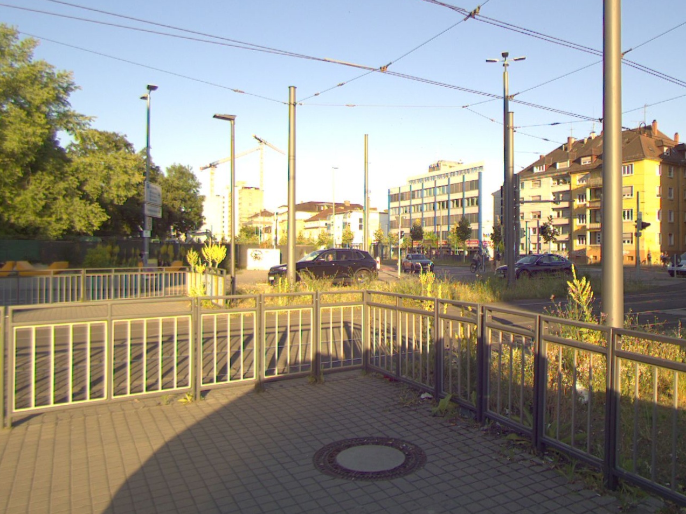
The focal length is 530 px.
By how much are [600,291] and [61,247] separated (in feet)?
148

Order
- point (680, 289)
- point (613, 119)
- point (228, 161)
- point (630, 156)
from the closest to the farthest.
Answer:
1. point (613, 119)
2. point (228, 161)
3. point (680, 289)
4. point (630, 156)

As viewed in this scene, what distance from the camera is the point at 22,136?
163ft

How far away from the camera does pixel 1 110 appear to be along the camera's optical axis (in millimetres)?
48294

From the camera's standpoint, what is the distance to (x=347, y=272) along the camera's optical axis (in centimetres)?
1970

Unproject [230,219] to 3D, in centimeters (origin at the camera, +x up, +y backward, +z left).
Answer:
(91, -1352, 271)

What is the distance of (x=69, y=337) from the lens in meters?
9.12

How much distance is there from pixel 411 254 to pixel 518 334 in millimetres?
37989

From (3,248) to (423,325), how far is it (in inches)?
1775

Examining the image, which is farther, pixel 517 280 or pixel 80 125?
pixel 80 125

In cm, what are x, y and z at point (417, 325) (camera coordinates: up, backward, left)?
(-69, -552, -79)

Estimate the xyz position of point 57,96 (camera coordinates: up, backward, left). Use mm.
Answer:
(15489, -56303, 28144)

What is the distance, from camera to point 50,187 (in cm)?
6469

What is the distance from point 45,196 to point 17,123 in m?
9.14

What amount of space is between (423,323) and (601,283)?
8.54 feet

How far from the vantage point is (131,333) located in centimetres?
952

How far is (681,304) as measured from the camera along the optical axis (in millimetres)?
12867

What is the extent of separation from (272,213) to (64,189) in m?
38.7

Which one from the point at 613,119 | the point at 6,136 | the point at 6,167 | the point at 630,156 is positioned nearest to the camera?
the point at 613,119

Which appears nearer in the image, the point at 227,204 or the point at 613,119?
the point at 613,119

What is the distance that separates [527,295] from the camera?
50.5 feet

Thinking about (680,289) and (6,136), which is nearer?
(680,289)

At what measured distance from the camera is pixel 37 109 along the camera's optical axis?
5267cm
